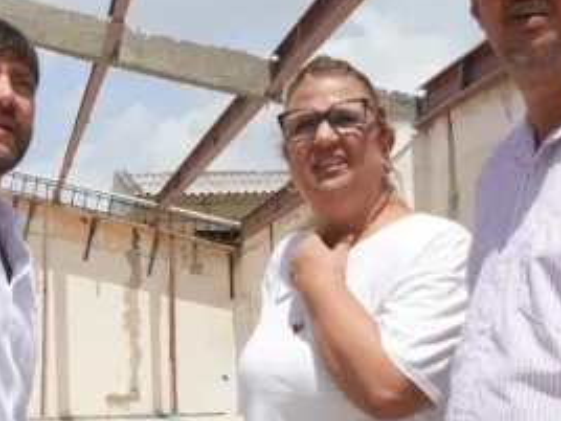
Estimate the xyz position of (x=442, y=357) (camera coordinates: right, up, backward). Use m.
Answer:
(0.23, -0.21, -1.84)

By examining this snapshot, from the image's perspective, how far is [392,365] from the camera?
180 centimetres

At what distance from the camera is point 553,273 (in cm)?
153

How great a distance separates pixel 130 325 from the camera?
57.2 ft

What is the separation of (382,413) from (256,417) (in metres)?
0.33

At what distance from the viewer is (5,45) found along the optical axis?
1770 millimetres

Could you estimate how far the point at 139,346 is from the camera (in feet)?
57.2

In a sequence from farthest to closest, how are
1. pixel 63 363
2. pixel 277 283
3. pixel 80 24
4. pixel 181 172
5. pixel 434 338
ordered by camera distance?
pixel 63 363, pixel 181 172, pixel 80 24, pixel 277 283, pixel 434 338

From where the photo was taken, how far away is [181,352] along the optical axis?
690 inches

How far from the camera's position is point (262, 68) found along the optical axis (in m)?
9.28

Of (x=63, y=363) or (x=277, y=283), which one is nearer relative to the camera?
(x=277, y=283)

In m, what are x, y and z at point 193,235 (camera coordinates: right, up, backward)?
(-1.24, -0.36, -17.48)

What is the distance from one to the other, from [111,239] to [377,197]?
15.7 m

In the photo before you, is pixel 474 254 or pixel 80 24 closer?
pixel 474 254

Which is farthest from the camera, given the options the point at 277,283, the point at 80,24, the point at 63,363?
the point at 63,363

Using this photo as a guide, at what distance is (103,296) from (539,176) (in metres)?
16.1

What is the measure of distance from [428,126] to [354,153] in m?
7.51

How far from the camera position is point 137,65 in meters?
9.11

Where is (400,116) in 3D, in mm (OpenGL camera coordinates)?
(906, 723, -9683)

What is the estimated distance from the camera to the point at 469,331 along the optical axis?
5.43 feet

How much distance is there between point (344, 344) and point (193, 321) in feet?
52.2

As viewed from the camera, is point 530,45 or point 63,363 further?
point 63,363

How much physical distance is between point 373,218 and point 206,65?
7.20 m
